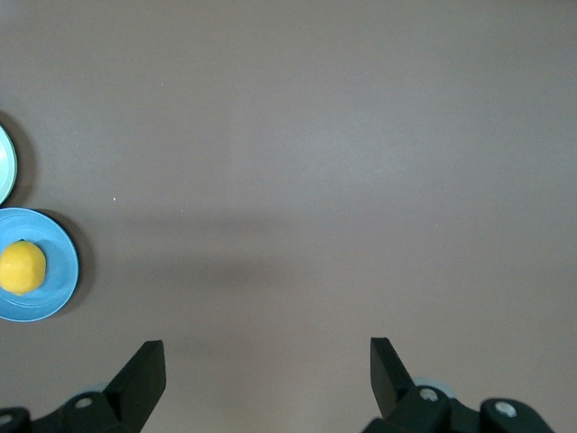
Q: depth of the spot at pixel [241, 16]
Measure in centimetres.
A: About 56.9 cm.
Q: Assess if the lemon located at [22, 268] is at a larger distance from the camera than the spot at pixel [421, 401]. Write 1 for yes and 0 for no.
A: 1
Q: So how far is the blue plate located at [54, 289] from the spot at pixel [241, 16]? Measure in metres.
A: About 0.565 m, straight-line.
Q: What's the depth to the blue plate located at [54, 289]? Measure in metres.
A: Maybe 0.606 m.
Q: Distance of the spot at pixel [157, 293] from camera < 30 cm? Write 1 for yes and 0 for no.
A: 0
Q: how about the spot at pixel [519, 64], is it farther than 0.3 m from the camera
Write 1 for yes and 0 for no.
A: 1
